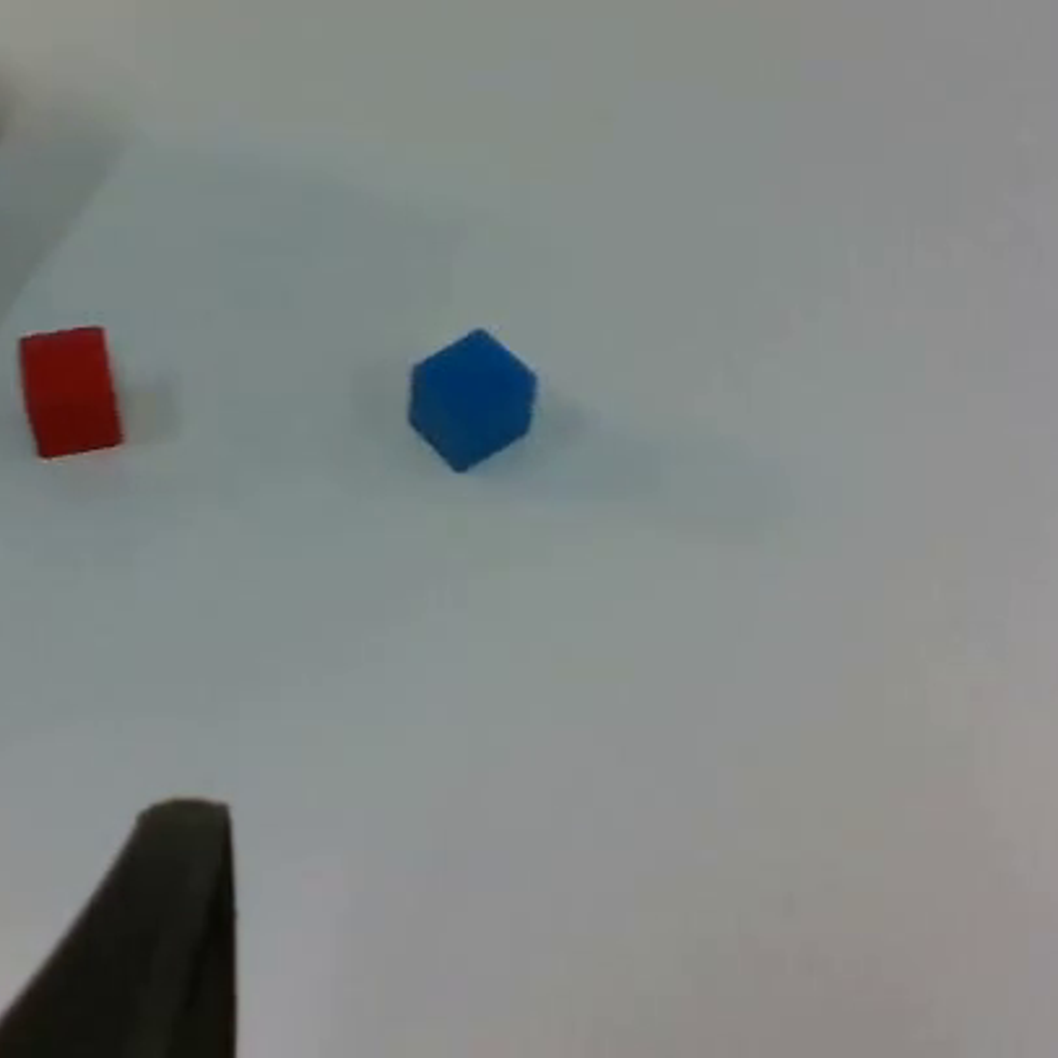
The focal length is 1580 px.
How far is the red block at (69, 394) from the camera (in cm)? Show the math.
Physical size ≈ 3.9 cm
Edge pixels: (59, 331), (79, 451)
Size in the image = √((79 - 59)² + (451 - 331)²) = 122 px
Distance from the camera = focal length · physical size / size in the image = 1580 · 3.9 / 122 = 50.5 cm
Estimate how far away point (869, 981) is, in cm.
39.3
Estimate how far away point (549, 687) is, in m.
0.45
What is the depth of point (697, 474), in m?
0.50
